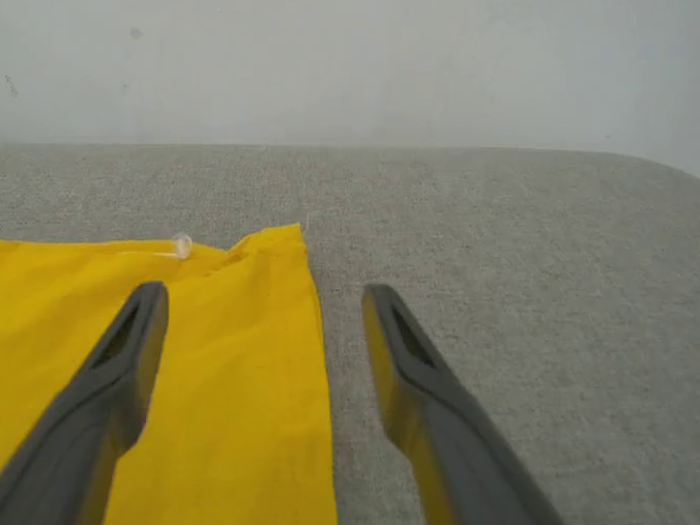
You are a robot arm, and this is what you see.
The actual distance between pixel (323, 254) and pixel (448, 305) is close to 0.06 meters.
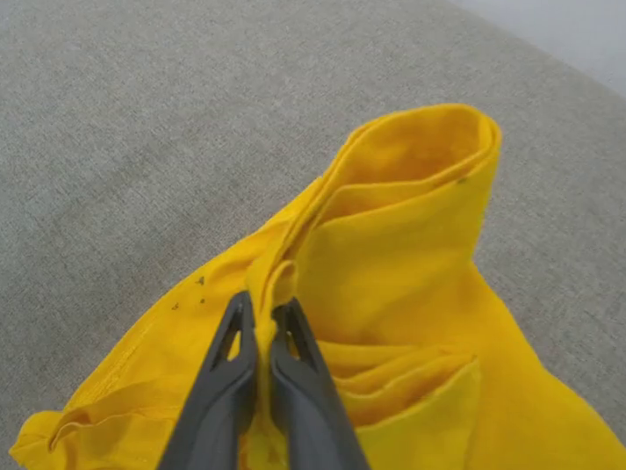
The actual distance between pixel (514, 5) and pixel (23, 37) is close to 0.46 meters.
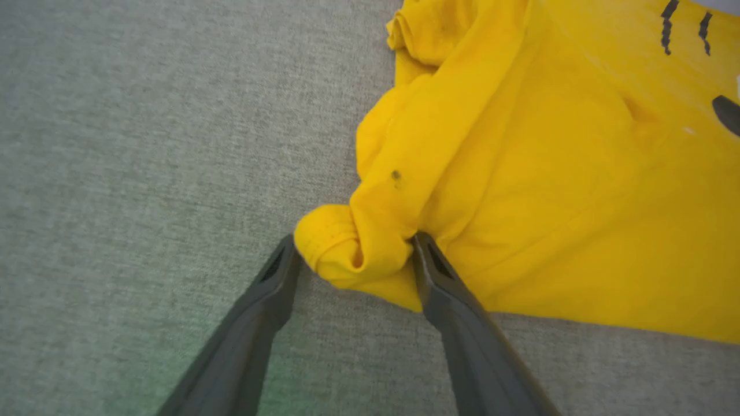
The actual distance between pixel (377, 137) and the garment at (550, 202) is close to 0.06 meters.
